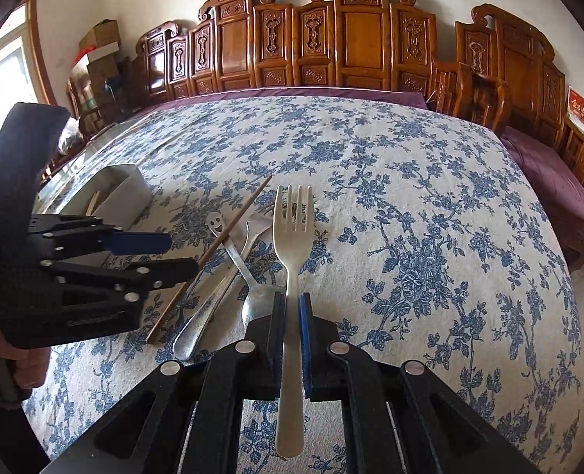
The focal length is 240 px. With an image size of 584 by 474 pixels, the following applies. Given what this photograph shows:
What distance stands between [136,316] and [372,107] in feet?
1.730

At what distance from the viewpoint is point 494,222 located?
20.1cm

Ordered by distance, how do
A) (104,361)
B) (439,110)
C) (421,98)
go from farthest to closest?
(421,98) → (439,110) → (104,361)

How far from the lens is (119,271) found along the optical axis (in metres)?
0.107

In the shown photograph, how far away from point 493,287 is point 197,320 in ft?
0.831

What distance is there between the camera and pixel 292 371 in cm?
8.9

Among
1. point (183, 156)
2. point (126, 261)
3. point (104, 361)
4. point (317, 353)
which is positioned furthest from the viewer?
point (183, 156)

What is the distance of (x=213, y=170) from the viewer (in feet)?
1.037

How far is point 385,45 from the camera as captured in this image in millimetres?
777

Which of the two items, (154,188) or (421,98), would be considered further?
(421,98)

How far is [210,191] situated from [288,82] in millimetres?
1078

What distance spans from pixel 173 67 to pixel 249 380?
1835mm

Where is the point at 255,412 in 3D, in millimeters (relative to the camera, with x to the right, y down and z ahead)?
(-23, 111, 121)

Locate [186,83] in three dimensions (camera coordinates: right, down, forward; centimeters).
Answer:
(-68.9, -101.2, 123.4)

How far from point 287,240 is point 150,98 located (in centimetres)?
196.9

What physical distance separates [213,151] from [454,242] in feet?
1.176

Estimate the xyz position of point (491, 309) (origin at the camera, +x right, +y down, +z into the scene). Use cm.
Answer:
(16.6, 5.9, 14.2)

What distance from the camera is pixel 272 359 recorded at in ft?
0.244

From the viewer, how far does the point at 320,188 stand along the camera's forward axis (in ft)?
0.853

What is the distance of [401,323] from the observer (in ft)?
0.498

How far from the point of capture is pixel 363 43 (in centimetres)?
80.8

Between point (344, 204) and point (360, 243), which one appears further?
point (344, 204)

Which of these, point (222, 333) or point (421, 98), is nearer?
point (222, 333)
